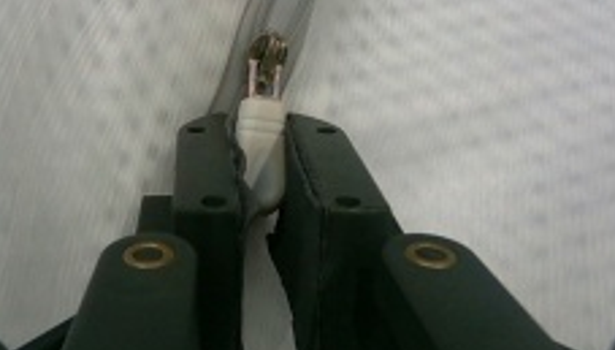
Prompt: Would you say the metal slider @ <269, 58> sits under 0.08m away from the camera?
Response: Nope.

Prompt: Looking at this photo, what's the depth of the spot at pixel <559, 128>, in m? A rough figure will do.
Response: 0.15m.

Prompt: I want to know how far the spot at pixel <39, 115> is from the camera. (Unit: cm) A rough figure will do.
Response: 12cm.

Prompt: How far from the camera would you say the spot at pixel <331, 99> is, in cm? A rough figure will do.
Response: 13cm.

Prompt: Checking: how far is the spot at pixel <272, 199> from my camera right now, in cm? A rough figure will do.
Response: 10cm.

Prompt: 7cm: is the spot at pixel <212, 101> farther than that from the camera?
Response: Yep.

